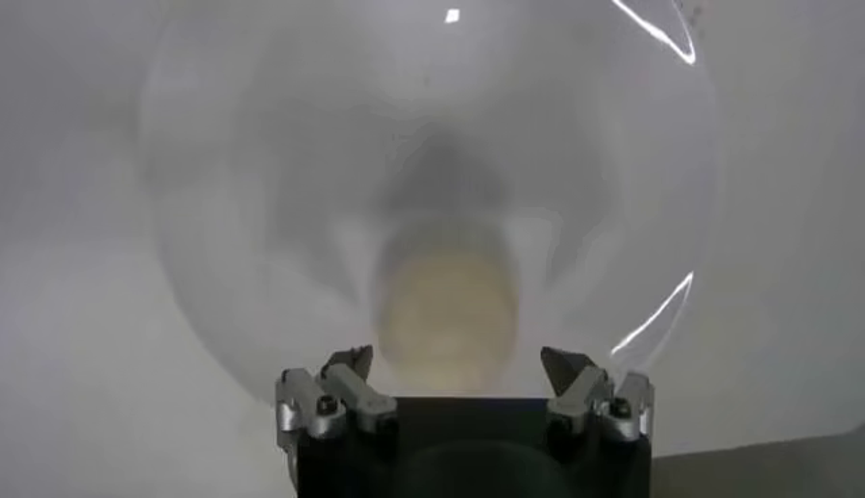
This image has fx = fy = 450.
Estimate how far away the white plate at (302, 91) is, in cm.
25.7
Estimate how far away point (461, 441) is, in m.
0.144
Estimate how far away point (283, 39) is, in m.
0.237
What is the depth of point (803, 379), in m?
0.311
